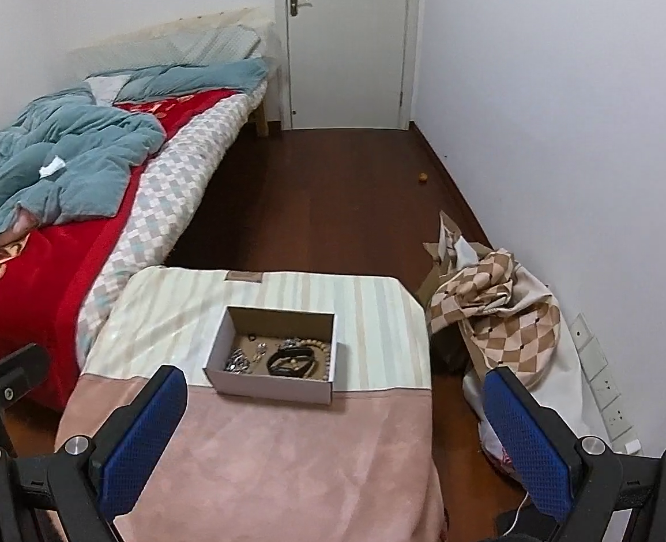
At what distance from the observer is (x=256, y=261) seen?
4.582 feet

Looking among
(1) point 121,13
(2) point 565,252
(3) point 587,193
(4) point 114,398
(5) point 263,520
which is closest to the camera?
(5) point 263,520

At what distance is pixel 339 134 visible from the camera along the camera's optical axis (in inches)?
93.96

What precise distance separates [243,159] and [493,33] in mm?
1583

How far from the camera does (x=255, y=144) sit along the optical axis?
2261 millimetres

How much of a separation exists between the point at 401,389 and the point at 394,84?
2.291m

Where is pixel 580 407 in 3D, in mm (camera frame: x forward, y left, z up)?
(672, -610, -339)

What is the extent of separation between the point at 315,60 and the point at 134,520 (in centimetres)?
248.9

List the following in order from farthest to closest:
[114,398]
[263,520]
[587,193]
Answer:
[587,193] > [114,398] > [263,520]

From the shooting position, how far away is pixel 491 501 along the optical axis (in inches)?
27.99

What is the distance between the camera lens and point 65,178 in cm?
76.6

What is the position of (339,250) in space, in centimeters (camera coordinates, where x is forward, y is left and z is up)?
(145.3, -2.8, 8.5)

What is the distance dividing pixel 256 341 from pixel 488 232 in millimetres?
1144

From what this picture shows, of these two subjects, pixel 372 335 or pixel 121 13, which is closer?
pixel 372 335

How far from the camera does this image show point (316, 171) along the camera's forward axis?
1.963m

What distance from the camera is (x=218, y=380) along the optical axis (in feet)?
1.565

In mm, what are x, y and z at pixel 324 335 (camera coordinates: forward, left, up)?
(568, 14, -103)

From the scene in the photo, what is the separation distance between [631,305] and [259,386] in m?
0.786

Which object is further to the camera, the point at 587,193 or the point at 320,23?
the point at 320,23

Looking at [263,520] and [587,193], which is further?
[587,193]

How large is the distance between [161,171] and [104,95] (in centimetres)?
146.7

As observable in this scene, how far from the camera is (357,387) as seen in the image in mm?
520

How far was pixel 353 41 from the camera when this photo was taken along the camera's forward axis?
200.5 centimetres
